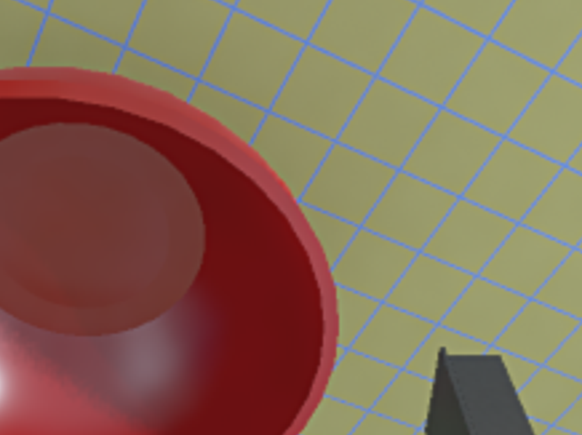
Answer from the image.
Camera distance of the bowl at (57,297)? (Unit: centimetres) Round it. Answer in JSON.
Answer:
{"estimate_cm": 21}
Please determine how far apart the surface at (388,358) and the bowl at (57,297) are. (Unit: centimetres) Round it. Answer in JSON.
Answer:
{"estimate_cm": 9}
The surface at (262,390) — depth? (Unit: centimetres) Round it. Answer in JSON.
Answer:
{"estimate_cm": 19}
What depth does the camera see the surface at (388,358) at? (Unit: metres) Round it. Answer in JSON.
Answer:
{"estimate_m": 0.23}
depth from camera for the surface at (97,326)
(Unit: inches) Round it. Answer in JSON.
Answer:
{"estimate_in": 8}
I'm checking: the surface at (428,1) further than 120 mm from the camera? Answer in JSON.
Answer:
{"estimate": true}
